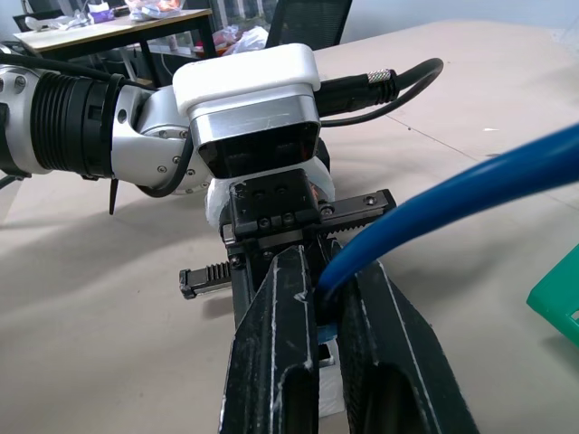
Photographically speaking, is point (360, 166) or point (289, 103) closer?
point (289, 103)

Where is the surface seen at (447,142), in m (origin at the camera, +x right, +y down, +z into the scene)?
(0.140, -0.065, 0.308)

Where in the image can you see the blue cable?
(470, 184)

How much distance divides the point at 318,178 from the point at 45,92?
0.157 meters

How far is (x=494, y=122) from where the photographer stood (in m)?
0.326

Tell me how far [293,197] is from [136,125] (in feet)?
0.390

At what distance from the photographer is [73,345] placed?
7.36 inches

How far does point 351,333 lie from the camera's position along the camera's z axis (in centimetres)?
6.7

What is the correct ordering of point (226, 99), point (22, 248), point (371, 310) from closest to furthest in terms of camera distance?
point (371, 310), point (226, 99), point (22, 248)

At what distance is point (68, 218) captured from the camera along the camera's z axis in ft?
0.964

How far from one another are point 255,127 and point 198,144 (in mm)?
18

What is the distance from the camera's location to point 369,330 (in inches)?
2.45

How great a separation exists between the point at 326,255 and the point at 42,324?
0.174m

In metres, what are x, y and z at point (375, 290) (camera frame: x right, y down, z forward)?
(0.018, 0.015, 0.070)

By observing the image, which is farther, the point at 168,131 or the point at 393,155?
the point at 393,155

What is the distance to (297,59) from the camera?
0.111 meters

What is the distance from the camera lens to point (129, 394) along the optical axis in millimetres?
160

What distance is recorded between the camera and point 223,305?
0.194 metres
